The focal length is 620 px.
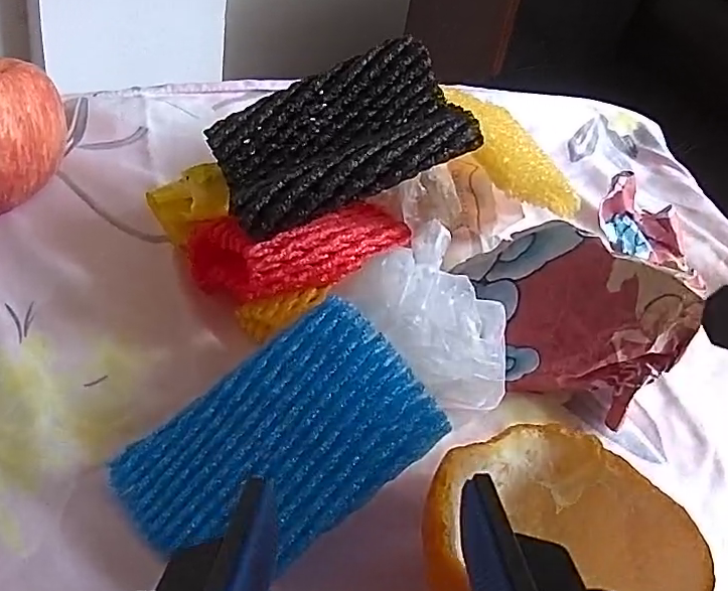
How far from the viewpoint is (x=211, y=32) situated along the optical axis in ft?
2.731

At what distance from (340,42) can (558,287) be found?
4.009 ft

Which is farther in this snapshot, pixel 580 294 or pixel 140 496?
pixel 580 294

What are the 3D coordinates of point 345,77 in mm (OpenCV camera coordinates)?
(-7, -87, 236)

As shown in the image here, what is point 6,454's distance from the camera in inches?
7.17

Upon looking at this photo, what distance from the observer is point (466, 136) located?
0.218m

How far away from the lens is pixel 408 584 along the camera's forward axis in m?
0.173

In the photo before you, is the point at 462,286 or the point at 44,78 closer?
the point at 462,286

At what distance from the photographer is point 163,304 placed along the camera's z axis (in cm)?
24.5

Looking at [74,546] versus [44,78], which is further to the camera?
[44,78]

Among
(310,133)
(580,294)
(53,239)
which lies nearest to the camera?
(580,294)

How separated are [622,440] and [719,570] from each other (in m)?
0.067

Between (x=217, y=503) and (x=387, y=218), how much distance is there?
0.455ft

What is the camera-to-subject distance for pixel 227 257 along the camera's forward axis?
22.9cm

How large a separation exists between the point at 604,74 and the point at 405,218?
86.2cm

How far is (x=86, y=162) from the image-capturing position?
0.312 m

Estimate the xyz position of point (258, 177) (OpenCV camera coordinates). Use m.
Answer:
(-0.041, -0.046, 0.235)

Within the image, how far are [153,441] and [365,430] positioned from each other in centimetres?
6.3

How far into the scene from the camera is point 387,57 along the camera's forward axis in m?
0.235

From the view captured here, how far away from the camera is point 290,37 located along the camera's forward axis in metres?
1.209

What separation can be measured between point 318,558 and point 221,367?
0.270 feet

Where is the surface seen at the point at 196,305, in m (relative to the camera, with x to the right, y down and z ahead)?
(-0.068, 0.004, 0.246)

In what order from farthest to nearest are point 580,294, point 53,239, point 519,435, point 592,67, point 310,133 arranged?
point 592,67 > point 53,239 > point 310,133 > point 580,294 > point 519,435
